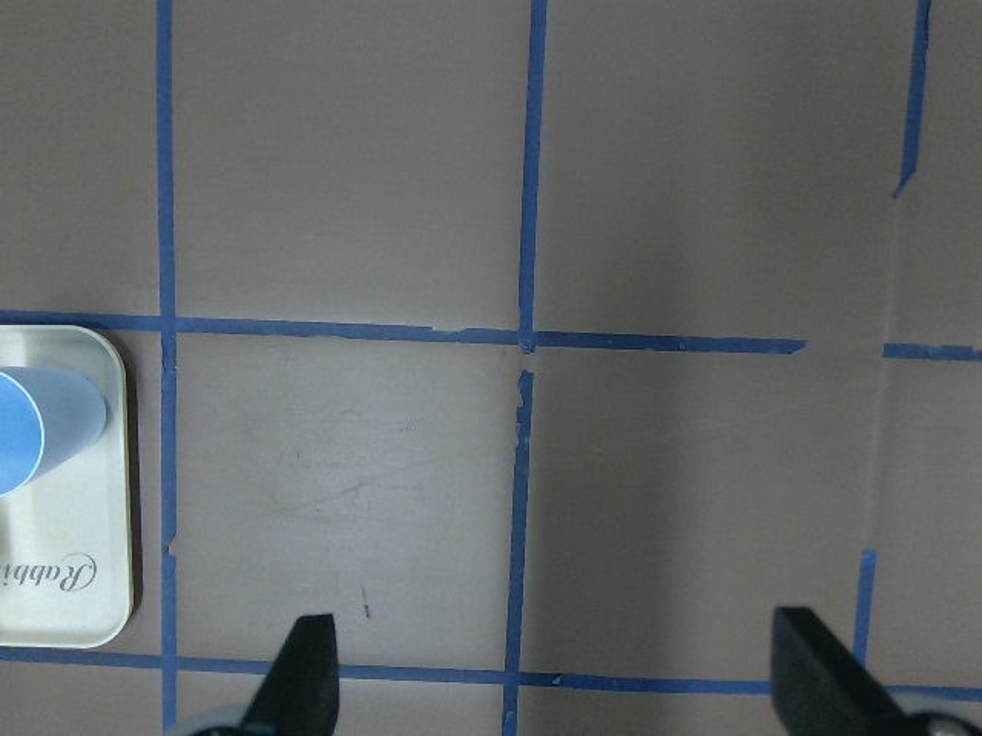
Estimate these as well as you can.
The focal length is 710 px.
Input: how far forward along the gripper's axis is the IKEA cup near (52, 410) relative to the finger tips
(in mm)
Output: 251 mm in the pointing direction.
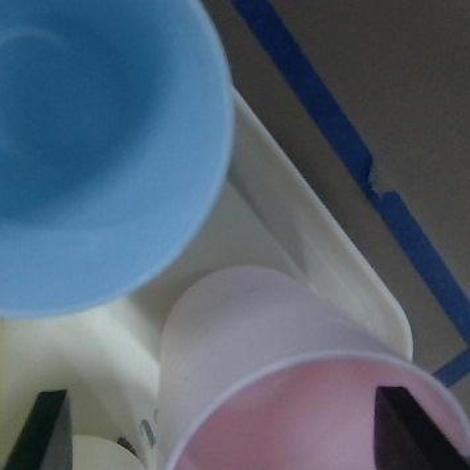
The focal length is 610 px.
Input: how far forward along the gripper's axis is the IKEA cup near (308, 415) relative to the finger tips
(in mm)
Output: 47 mm in the pointing direction.
